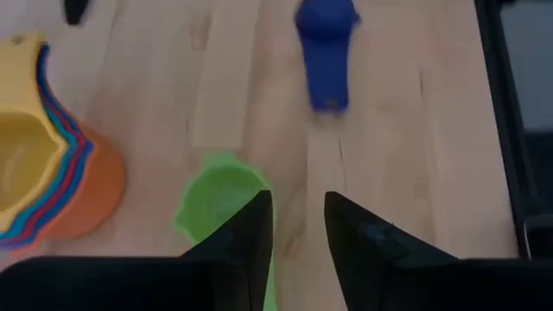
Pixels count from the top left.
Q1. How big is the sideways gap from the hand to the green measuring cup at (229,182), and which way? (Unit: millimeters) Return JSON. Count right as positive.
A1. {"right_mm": -44}

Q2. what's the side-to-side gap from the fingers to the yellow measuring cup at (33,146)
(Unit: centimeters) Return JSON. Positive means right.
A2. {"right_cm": -15.2}

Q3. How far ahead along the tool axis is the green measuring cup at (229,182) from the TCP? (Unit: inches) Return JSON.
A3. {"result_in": 3.0}

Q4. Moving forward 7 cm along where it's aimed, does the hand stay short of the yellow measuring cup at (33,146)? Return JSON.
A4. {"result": false}

